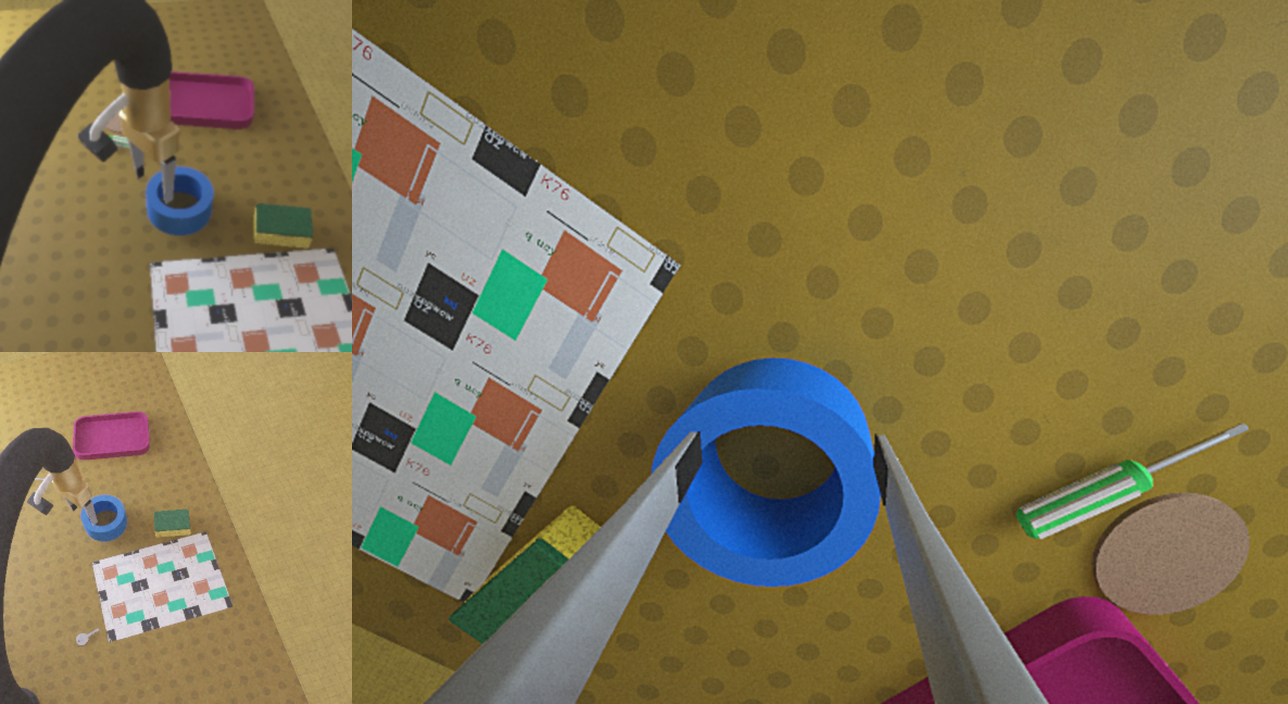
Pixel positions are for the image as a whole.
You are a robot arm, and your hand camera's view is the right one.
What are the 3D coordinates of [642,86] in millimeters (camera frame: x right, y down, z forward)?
(-83, -124, 179)

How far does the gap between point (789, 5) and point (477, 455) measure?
0.993 ft

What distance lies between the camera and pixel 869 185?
0.19m

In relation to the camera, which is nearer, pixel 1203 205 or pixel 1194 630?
pixel 1203 205

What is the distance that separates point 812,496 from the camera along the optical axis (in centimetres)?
22.9

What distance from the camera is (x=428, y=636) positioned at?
10.92 inches

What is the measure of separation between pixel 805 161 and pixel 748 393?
4.54 inches

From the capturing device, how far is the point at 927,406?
0.22 metres

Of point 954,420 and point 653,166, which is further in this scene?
point 954,420

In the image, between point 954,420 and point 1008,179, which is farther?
point 954,420

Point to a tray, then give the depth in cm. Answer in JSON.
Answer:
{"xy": [1074, 681], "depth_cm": 27.0}

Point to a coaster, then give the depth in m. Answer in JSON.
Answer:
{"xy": [1170, 554], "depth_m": 0.238}

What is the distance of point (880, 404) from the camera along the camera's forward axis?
0.22 meters

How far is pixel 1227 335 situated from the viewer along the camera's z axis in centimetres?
20.4

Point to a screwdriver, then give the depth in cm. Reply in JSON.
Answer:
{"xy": [1101, 490], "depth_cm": 21.2}

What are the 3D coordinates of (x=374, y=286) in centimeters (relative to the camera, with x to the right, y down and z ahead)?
(-24.3, -3.6, 20.7)

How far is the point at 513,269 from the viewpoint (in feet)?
0.67

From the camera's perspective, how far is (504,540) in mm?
251

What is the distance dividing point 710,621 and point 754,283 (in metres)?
0.24

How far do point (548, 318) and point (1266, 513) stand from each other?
1.463ft
